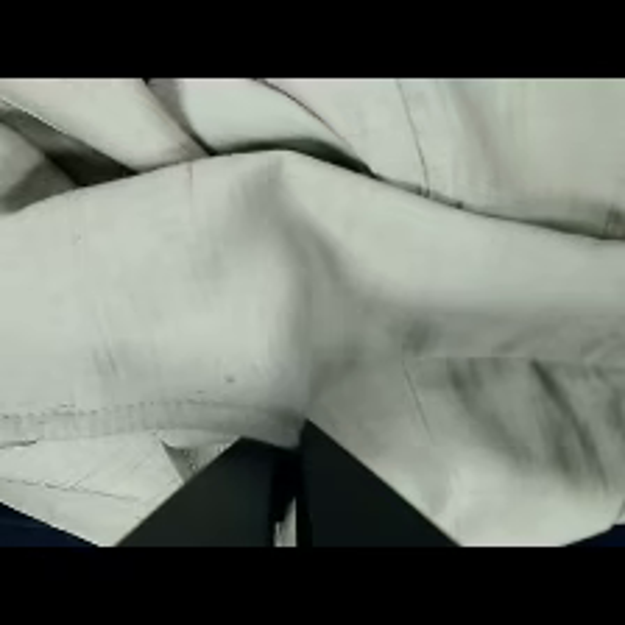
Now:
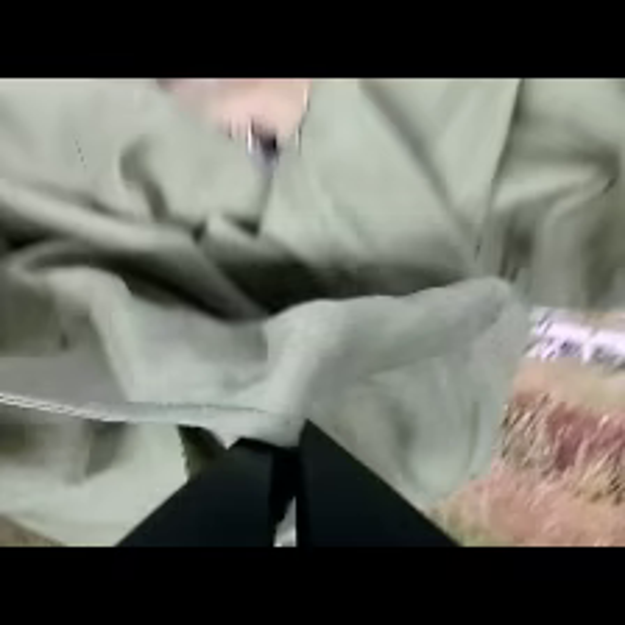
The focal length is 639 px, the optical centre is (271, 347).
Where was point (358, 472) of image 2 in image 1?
on the gripper
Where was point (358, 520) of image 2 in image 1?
on the gripper
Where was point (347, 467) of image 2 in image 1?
on the gripper
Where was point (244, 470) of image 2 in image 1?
on the gripper
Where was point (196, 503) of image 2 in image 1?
on the gripper
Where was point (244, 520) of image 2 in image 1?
on the gripper
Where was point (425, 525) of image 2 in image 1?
on the gripper
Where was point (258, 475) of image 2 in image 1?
on the gripper
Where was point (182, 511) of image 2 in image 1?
on the gripper
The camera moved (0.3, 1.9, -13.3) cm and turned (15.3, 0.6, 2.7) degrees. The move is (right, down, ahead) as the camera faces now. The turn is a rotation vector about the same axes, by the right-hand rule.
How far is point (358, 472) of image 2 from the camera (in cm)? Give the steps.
Same point in image 1: it moves with the camera, so can't triangulate
Depth ≈ 12.6 cm
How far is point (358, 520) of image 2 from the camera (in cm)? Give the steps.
Same point in image 1: it moves with the camera, so can't triangulate
Depth ≈ 10.6 cm
